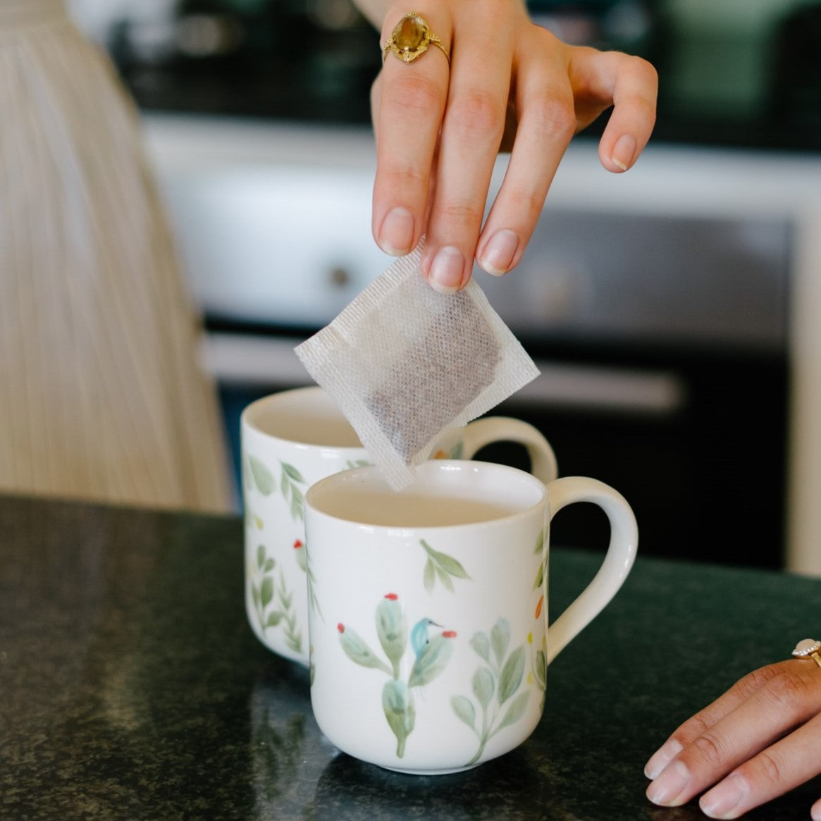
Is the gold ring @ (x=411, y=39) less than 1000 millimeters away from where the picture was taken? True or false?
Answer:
true
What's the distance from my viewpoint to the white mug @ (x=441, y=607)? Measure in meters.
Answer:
Its depth is about 0.577 meters.
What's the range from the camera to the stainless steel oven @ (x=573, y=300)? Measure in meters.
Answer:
Roughly 1.597 meters from the viewpoint.
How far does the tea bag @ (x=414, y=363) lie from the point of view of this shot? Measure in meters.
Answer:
It's 0.610 meters away.
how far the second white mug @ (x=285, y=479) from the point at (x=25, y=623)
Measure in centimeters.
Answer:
Just about 13.6 centimeters.
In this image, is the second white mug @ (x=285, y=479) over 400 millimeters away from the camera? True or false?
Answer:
true
